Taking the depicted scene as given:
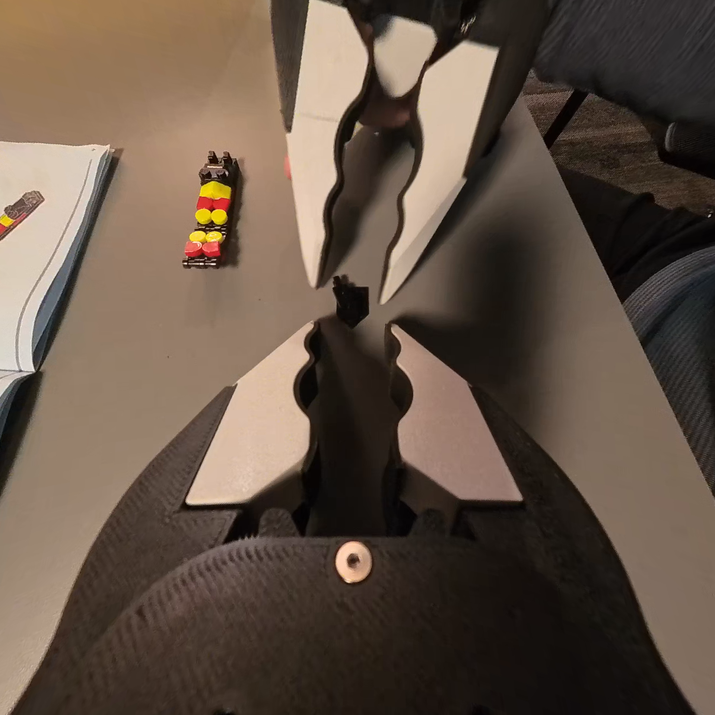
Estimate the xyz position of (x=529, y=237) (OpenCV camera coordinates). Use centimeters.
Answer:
(10.3, -7.2, 17.9)

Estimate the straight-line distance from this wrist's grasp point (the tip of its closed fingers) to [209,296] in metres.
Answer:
0.08

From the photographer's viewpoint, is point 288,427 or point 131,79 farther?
point 131,79

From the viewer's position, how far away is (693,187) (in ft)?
3.73

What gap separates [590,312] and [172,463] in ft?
0.67

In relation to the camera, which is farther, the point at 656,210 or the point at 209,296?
the point at 656,210

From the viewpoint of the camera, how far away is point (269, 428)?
8.0 cm

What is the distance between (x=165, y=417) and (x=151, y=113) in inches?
7.66

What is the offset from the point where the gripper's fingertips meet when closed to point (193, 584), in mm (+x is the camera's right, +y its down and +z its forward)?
(-26, 51, -105)

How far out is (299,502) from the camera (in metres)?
0.07

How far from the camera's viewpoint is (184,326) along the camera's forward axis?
0.494 feet

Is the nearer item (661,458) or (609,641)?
(609,641)

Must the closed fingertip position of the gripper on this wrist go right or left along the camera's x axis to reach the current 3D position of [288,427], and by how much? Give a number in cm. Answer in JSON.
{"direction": "left", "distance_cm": 1.9}

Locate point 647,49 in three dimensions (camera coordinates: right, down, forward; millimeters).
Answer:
(160, -170, 166)

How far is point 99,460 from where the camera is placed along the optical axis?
0.13 m

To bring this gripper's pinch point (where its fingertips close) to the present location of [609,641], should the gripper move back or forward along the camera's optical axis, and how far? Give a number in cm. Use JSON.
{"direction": "back", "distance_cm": 10.8}

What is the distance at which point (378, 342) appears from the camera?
0.507ft

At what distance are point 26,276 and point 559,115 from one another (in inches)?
36.56

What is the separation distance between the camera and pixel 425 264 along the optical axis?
0.17 metres

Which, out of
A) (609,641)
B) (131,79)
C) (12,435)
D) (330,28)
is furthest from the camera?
(131,79)

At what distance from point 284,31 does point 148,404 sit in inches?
6.30

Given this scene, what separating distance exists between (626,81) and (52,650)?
330mm

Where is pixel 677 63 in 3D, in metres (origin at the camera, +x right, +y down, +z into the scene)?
(0.178, -0.164, 0.167)

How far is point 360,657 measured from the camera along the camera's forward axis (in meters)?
0.04

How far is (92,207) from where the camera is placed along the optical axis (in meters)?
0.17

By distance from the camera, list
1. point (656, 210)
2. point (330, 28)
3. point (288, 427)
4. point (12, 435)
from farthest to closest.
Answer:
point (656, 210)
point (12, 435)
point (330, 28)
point (288, 427)

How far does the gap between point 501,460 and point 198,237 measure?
0.17 metres
